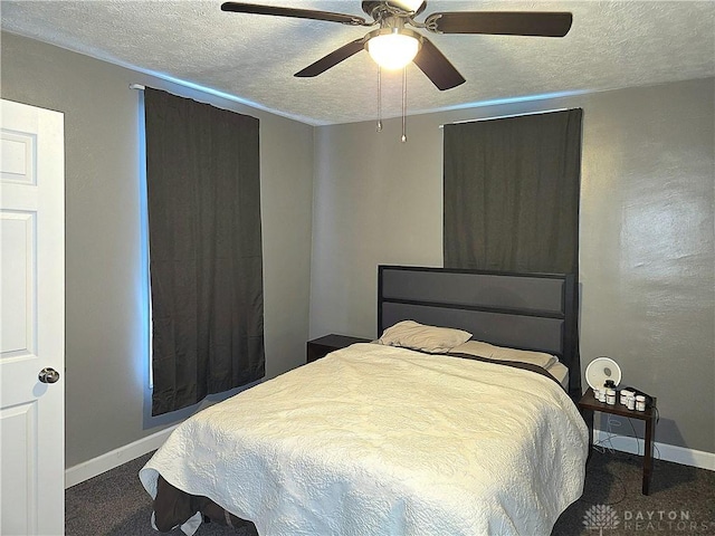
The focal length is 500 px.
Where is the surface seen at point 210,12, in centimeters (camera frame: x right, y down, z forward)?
(-68, -118, 230)

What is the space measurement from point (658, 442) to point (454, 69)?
283 centimetres

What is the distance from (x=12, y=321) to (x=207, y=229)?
5.57 ft

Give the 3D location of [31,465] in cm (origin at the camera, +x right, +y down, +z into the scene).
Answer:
(-135, 82, 206)

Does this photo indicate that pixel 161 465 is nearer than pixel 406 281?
Yes

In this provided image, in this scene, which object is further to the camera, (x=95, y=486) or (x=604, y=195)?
(x=604, y=195)

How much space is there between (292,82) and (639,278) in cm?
269

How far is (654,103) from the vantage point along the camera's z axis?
10.7 ft

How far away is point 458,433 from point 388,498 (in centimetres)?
46

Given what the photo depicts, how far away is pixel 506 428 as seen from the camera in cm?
216

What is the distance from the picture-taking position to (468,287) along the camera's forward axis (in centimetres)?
376

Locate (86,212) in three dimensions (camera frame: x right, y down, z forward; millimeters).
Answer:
(-1605, -328, 2939)

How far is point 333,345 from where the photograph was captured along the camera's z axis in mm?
4156

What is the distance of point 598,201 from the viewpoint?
3.47m

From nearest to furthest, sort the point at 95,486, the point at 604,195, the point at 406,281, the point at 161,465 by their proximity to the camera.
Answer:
the point at 161,465, the point at 95,486, the point at 604,195, the point at 406,281

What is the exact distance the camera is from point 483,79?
10.6ft

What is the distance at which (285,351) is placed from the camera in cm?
455

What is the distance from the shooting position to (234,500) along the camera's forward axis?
6.99 feet

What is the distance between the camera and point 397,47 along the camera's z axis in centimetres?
195

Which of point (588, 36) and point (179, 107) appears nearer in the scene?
point (588, 36)

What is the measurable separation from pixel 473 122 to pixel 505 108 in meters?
0.25

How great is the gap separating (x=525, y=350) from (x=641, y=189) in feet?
4.36

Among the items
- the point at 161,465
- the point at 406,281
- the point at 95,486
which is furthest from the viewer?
the point at 406,281
